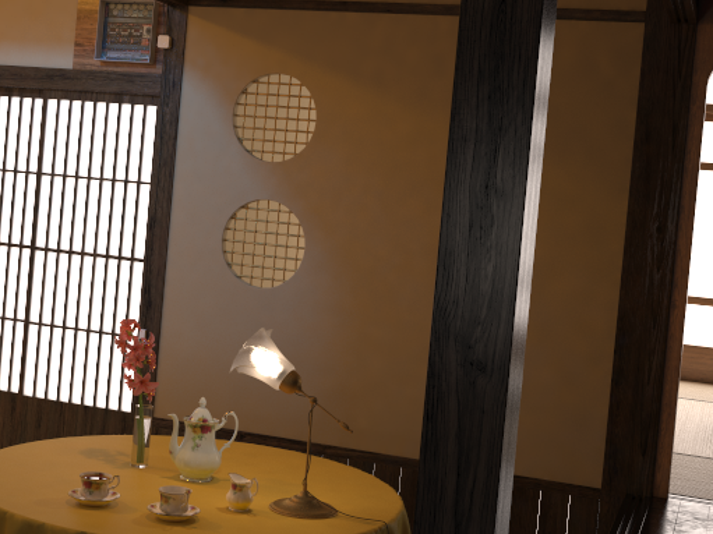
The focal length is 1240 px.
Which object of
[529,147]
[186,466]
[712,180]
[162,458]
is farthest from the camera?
[712,180]

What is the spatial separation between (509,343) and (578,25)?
4047 millimetres

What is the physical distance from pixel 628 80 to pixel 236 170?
72.7 inches

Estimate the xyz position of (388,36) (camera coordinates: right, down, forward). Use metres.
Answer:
(0.15, -1.05, 5.62)

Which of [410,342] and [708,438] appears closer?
[410,342]

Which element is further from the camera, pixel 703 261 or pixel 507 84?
pixel 703 261

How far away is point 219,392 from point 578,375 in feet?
5.55

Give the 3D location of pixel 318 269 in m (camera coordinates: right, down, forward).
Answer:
(-0.18, 0.01, 5.75)

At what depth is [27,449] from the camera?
3.96 meters

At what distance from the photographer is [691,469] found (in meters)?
6.02

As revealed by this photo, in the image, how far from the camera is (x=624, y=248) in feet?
17.5

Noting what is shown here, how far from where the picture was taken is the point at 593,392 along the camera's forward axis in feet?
17.7

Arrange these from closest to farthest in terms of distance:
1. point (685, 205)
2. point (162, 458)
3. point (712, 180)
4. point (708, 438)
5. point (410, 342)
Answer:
point (162, 458) → point (685, 205) → point (410, 342) → point (708, 438) → point (712, 180)

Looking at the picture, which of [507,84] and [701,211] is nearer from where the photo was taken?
[507,84]

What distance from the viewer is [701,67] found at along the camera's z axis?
5.22 metres

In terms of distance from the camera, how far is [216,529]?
3271mm

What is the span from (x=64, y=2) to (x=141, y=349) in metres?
2.84

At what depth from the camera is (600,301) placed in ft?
17.6

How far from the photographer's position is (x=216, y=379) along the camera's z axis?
5915mm

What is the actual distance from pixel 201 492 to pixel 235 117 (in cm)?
264

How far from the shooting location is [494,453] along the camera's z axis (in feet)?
5.15

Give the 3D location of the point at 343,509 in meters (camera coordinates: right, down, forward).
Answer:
(-0.04, 0.70, 3.60)

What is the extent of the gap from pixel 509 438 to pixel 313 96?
426cm
